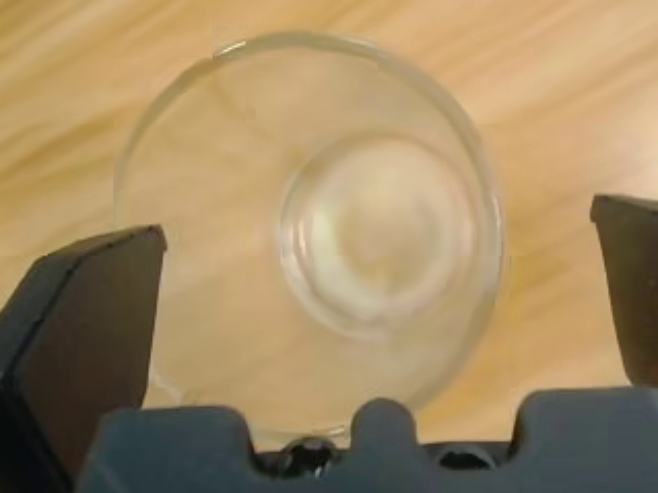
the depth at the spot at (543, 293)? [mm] about 178 millimetres
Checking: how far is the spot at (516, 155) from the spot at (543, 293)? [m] about 0.042 metres
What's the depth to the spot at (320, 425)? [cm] about 19.3 centimetres
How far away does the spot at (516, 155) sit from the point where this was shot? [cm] about 17.8 centimetres
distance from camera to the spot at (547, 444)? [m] about 0.051 metres
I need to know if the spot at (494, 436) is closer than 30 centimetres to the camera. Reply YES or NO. YES
